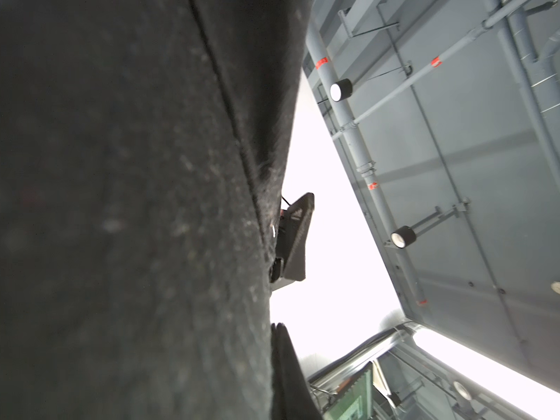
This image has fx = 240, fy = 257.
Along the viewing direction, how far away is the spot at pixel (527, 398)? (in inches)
20.7
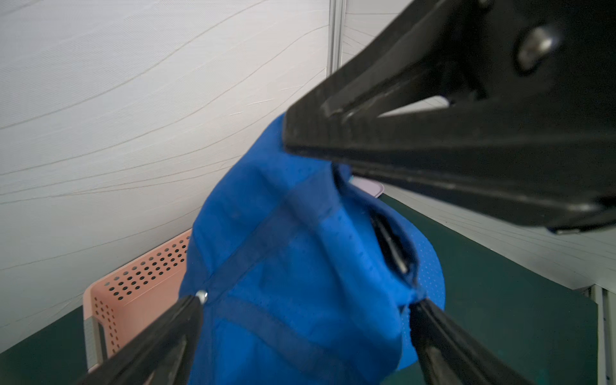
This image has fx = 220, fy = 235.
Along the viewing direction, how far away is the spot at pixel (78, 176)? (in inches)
14.2
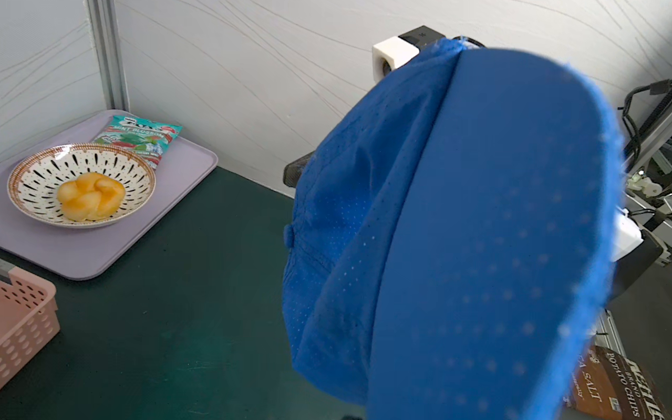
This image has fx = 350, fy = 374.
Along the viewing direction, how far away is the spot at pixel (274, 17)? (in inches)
26.6
